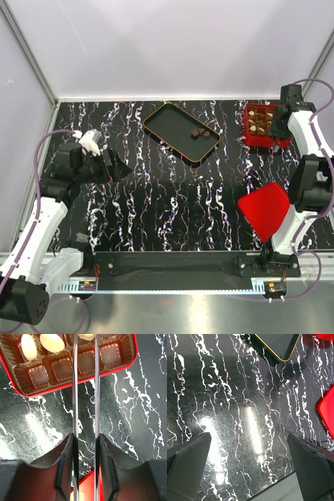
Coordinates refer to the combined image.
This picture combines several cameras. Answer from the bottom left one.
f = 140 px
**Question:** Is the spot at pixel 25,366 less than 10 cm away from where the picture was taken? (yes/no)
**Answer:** No.

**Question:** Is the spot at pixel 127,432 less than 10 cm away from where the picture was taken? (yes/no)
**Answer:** No.

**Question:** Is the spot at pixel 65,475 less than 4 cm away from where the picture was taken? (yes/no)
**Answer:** No.

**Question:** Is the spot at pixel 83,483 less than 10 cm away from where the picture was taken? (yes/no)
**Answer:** No.

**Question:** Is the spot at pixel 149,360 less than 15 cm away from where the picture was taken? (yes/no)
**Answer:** No.

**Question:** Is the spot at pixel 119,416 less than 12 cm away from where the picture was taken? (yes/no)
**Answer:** No.

